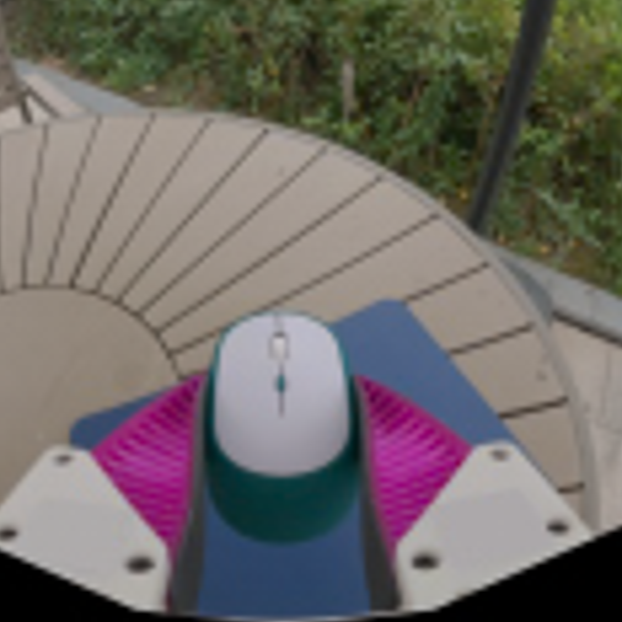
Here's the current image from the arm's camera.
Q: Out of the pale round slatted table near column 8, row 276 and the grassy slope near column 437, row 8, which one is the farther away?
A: That's the grassy slope.
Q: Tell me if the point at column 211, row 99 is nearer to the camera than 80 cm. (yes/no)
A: no
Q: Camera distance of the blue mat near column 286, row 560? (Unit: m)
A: Close to 0.242 m.
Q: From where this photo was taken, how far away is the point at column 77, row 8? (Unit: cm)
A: Estimated at 171.0 cm.
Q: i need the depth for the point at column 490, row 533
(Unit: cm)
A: Estimated at 8.0 cm.
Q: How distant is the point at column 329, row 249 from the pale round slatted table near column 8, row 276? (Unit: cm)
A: Looks like 27.9 cm.
